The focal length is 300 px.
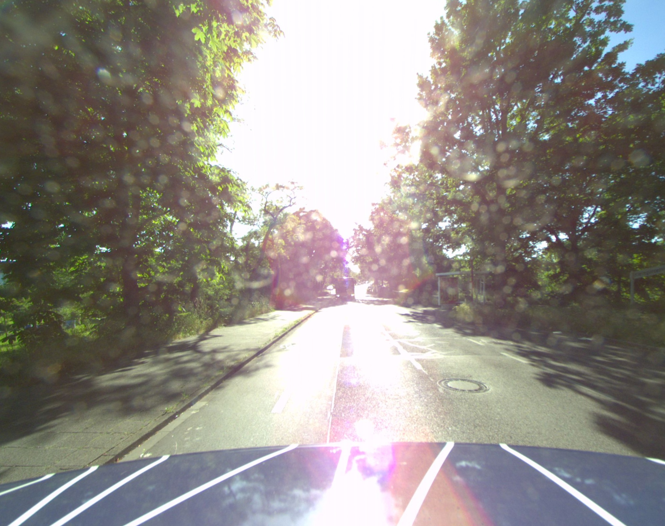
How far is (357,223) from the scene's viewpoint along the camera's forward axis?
49084 mm

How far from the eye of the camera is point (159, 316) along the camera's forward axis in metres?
10.2

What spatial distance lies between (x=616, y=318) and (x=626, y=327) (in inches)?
47.1

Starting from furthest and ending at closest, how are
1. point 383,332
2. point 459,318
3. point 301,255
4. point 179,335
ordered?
1. point 301,255
2. point 459,318
3. point 383,332
4. point 179,335

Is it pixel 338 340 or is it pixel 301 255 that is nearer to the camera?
pixel 338 340

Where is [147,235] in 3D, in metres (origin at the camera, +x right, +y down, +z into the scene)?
(-7.08, -1.01, 12.19)

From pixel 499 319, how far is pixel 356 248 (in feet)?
122

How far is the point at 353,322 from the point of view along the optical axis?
46.3 ft

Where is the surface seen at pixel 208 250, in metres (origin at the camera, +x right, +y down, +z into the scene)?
(-4.56, -0.42, 11.59)

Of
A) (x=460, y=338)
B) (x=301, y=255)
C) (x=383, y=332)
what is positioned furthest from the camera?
(x=301, y=255)

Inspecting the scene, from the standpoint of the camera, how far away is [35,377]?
205 inches

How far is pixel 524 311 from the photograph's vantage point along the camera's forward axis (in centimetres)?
1258

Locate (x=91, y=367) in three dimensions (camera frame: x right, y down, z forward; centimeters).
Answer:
(-467, 204, 600)

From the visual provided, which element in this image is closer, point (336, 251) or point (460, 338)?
point (460, 338)

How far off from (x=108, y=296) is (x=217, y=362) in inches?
294

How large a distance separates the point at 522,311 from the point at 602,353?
19.1 ft

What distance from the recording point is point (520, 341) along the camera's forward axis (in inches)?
341

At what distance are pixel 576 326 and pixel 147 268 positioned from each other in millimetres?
14816

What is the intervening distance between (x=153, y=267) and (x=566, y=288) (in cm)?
2628

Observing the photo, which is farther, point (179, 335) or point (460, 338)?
point (460, 338)

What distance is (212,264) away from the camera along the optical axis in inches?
481

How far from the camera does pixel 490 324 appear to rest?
453 inches

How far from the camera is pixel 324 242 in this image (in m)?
43.3
